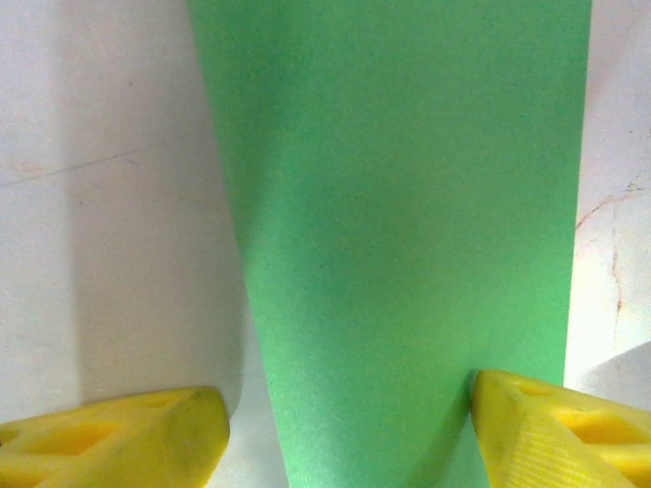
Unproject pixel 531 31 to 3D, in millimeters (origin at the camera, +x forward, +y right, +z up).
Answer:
(86, 44, 46)

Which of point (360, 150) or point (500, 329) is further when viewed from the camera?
point (500, 329)

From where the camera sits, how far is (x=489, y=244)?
0.096 metres

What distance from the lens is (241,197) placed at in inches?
3.03

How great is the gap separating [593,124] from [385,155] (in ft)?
0.191

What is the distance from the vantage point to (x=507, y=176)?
0.305ft

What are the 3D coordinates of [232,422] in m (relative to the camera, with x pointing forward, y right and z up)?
(0.091, -0.022, -0.041)

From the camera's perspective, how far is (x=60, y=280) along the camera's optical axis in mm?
73

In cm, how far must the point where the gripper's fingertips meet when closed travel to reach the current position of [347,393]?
0.4

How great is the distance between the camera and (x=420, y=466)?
0.108 m

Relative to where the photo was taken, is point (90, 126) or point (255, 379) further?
point (255, 379)

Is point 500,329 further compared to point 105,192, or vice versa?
point 500,329

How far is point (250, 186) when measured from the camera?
7.7 centimetres

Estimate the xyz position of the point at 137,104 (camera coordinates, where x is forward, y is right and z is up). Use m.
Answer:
(0.069, -0.033, 0.024)

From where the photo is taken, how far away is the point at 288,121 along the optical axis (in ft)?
0.246

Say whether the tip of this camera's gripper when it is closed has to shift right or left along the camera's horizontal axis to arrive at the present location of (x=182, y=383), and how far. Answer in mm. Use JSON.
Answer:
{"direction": "left", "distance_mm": 33}

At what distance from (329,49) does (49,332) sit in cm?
7.5

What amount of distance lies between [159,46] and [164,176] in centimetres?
2.2

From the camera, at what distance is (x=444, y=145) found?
0.085 meters

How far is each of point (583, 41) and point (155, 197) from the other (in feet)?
0.328

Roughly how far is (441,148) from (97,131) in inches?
2.62

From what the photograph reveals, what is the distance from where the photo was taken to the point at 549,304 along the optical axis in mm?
110

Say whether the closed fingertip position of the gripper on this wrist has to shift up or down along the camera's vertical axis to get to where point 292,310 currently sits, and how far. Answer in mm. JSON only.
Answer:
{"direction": "up", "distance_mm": 20}

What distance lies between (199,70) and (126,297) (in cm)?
4.5

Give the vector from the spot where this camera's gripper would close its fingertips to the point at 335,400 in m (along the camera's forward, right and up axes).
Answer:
(0.001, 0.001, -0.002)
